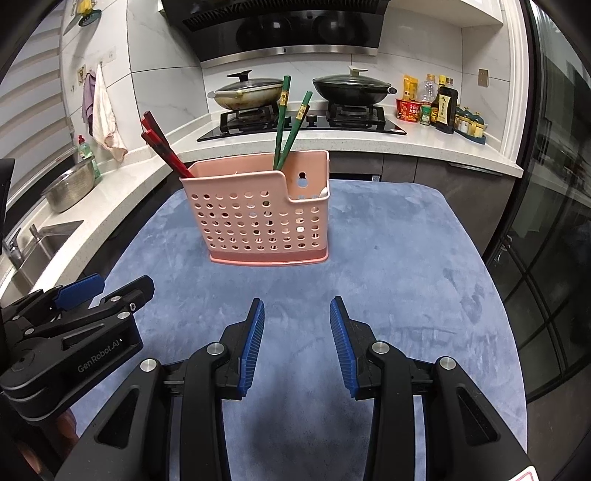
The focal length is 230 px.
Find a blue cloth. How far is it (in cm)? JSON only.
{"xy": [407, 271], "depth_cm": 30.6}
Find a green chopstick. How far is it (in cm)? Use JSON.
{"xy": [302, 111], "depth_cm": 23.6}
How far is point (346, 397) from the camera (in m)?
0.194
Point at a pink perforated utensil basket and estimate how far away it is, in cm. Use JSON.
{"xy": [257, 214], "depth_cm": 27.5}
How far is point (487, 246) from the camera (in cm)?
82.4
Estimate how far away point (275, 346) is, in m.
0.243
